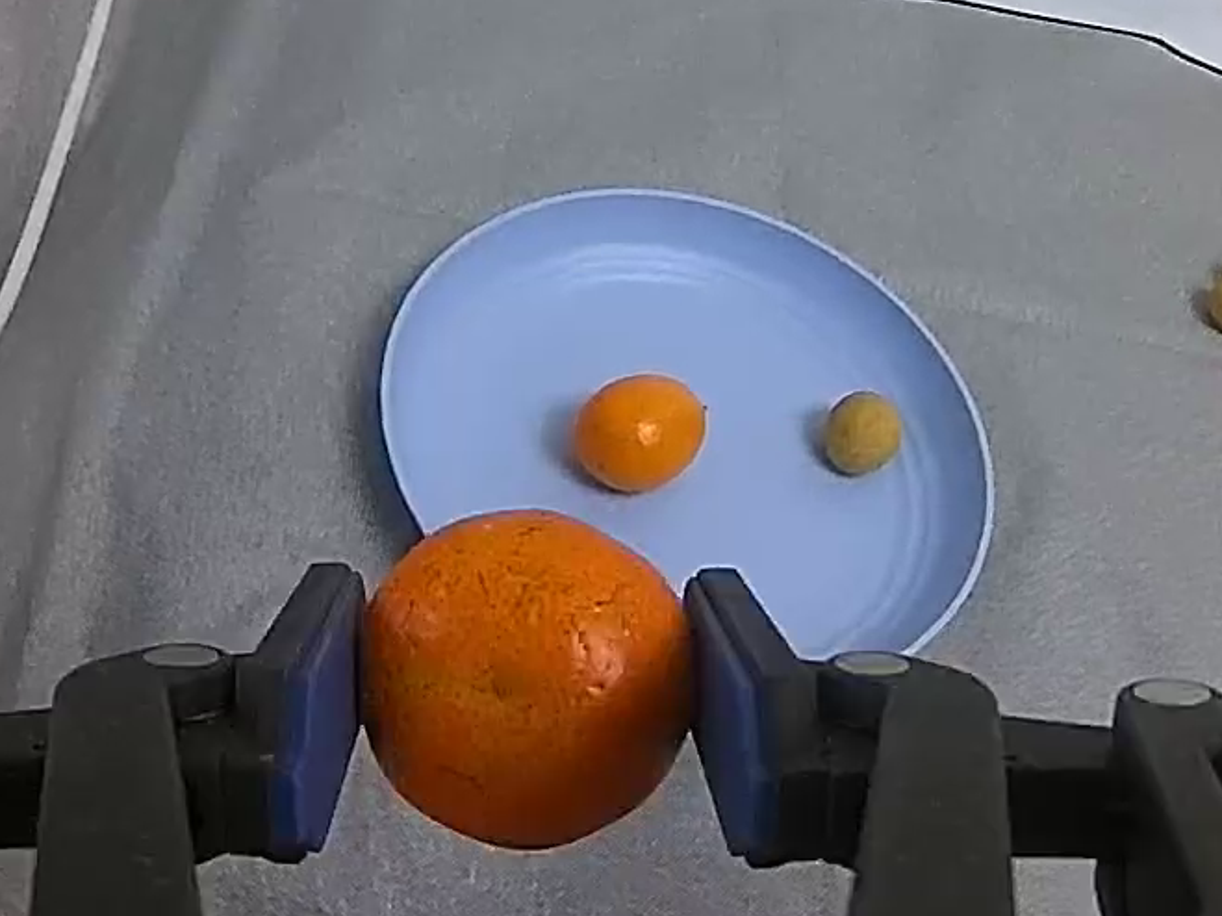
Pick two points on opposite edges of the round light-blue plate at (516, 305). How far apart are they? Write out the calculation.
Actual span ≈ 19.5 cm
Edge pixels: (396, 310), (994, 500)
Span in the image = √((994 − 396)² + (500 − 310)²) = 627 px
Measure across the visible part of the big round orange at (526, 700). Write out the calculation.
Actual span ≈ 3.4 cm
Edge pixels: (526, 512), (526, 852)
Span in the image = 852 − 512 = 340 px
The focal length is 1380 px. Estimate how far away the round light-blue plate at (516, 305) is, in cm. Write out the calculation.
Distance from the camera = focal length × actual span / span in the image = 1380 × 19.5 / 627 = 42.9 cm
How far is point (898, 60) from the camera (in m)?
0.59
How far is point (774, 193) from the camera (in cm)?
52.2
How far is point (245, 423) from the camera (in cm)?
40.6
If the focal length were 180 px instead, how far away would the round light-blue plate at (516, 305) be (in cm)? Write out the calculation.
Distance from the camera = focal length × actual span / span in the image = 180 × 19.5 / 627 = 5.6 cm
